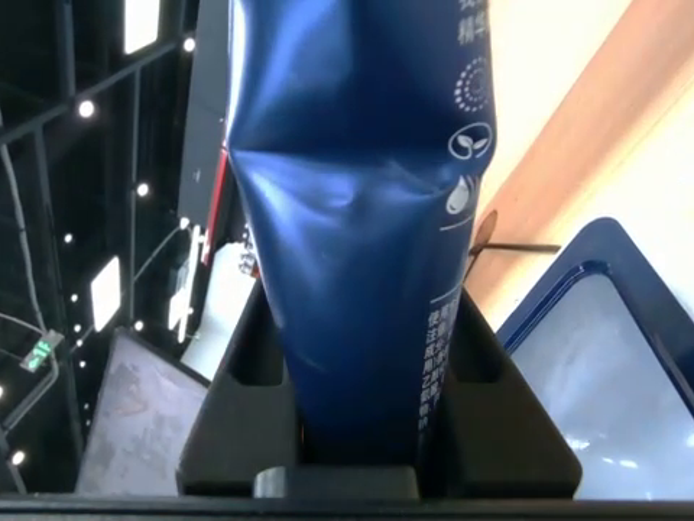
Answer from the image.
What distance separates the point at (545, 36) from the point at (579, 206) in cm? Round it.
roughly 16 centimetres

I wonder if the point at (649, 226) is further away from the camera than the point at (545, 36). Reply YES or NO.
NO

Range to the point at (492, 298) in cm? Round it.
roughly 40 centimetres

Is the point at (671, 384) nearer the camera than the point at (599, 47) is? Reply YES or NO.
YES

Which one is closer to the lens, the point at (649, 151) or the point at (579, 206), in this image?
the point at (649, 151)

